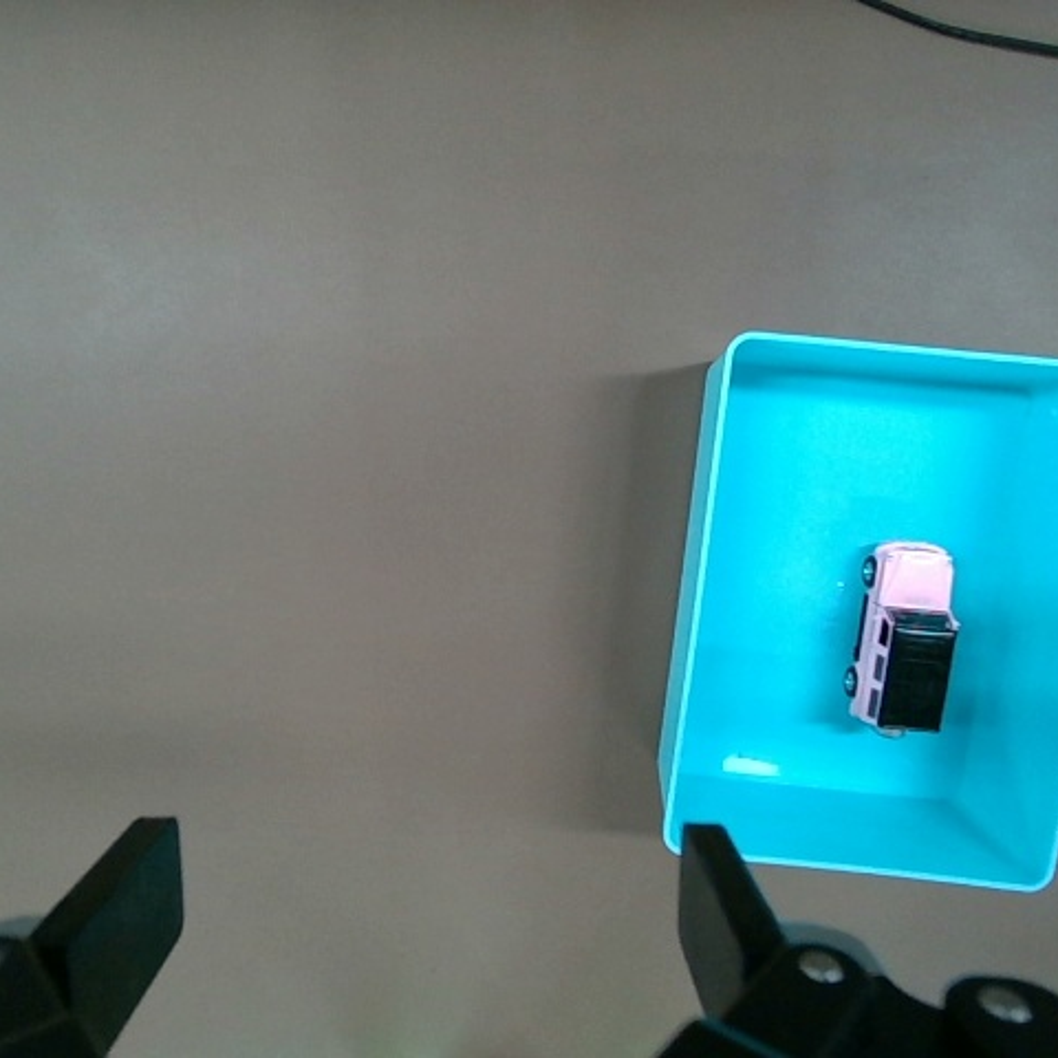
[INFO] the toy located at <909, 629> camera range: 540 millimeters
